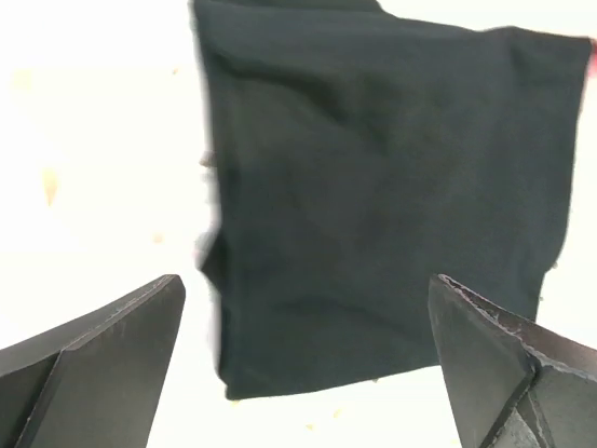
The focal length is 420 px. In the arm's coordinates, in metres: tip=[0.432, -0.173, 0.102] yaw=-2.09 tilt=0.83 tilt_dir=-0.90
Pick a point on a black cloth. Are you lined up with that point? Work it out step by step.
Black cloth: at (393, 151)
Where the gripper would land if lowered vertically: (248, 245)
Error right in the image ≈ 0.088 m
Error up in the image ≈ 0.054 m
Image right, in the arm's axes = (cos(yaw), sin(yaw)) = (cos(-2.09), sin(-2.09)) = (-0.496, -0.868)
Image up, in the arm's axes = (-sin(yaw), cos(yaw)) = (0.868, -0.496)
Move = error right × image right + error up × image up = 0.088 × (-0.496, -0.868) + 0.054 × (0.868, -0.496) = (0.003, -0.103) m
Target = tip + move = (0.432, -0.173) + (0.003, -0.103) = (0.435, -0.276) m
Distance to move = √(0.003² + (-0.103)²) = 0.103 m
Lined up (within 0.02 m)? 0.103 ≥ 0.02, so no
